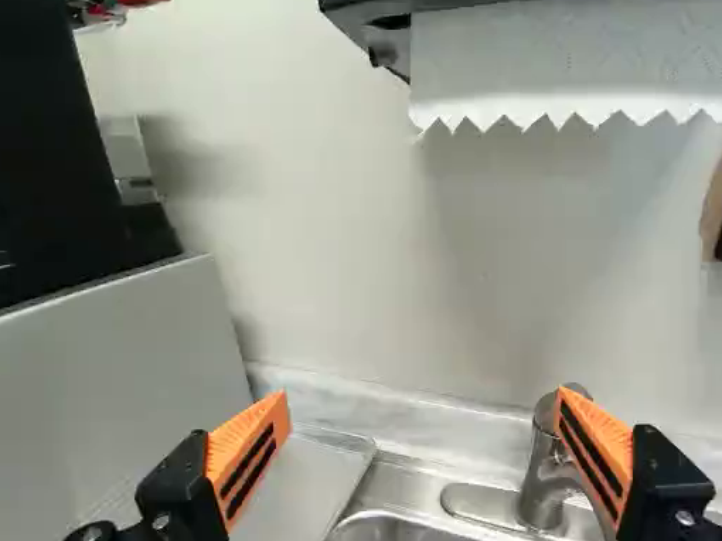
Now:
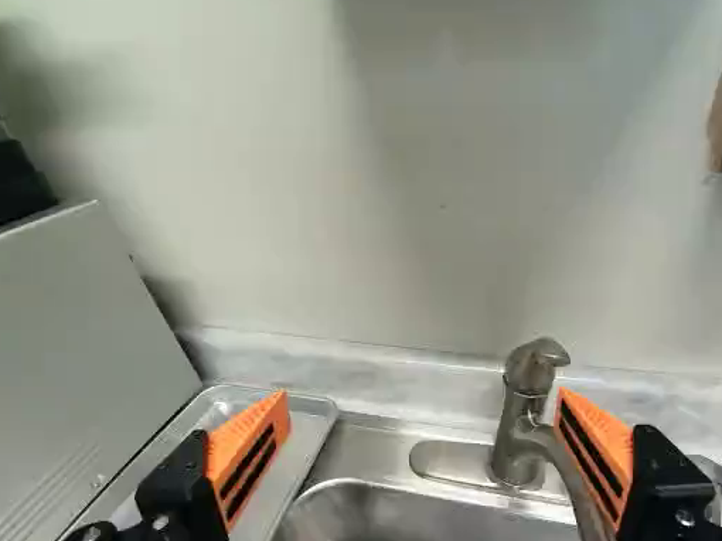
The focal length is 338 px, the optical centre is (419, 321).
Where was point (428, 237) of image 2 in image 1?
[471, 298]
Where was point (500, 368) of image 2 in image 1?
[530, 417]
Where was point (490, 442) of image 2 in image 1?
[519, 489]
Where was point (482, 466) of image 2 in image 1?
[510, 511]
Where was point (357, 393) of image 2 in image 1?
[395, 433]
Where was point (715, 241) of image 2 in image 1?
[715, 316]
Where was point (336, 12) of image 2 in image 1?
[419, 136]
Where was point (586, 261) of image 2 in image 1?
[605, 326]
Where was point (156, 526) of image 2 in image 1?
on the gripper
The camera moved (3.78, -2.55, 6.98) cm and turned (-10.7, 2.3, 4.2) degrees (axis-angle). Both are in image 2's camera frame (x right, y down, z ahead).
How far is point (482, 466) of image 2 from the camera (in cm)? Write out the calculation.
Match in image 1: (510, 511)
Lens distortion: small
Without the rotation = (510, 511) rotated by (10.7, -2.3, -4.2) degrees = (499, 428)
Disparity in y = 428 − 466 = -38 px
Pixels from centre = 428 − 321 = 107 px
Depth = (focal length × move down − pixels from centre × move ahead) / disparity = (338 × (-2.55) − 107 × 6.98) / (-38) = (-861.9 − 746.86) / (-38) = -1608.76 / (-38) = 42.3 cm
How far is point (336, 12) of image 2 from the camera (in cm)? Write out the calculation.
Match in image 1: (419, 136)
Lens distortion: small
Without the rotation = (419, 136) rotated by (10.7, -2.3, -4.2) degrees = (387, 44)
Disparity in x = 387 − 336 = 51 px
Pixels from centre = 387 − 419 = -32 px
Depth = (focal length × move right − pixels from centre × move ahead) / disparity = (338 × 3.78 − (-32) × 6.98) / 51 = (1277.64 − (-223.36)) / 51 = 1501 / 51 = 29.4 cm
